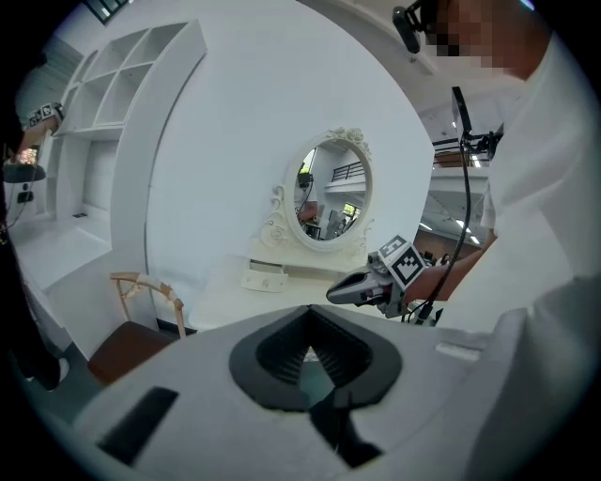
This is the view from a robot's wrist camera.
please estimate depth for the spot at (x=418, y=208)
Tell me briefly.

Approximately 105.3 cm.

Estimate the distance from the camera to the spot at (x=346, y=251). Tell me briefly.

Close to 90.3 cm.

please estimate depth for the vanity seen at (x=271, y=292)
Tell me briefly.

Somewhere near 56.8 cm.

Estimate the distance from the camera to the spot at (x=265, y=229). Tell me briefly.

Roughly 71.3 cm from the viewpoint.

